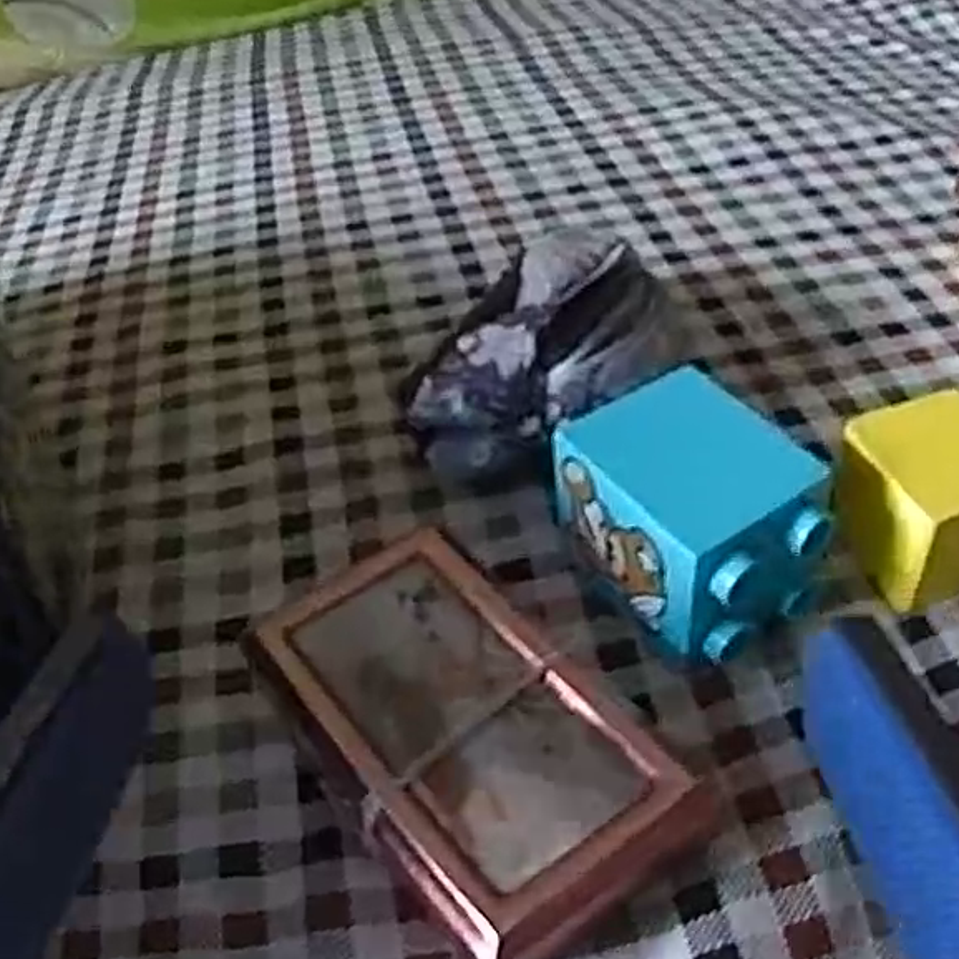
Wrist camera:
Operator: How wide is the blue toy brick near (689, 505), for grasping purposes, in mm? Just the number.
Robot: 43
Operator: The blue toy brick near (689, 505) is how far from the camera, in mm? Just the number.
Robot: 156
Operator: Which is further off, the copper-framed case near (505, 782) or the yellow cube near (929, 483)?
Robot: yellow cube
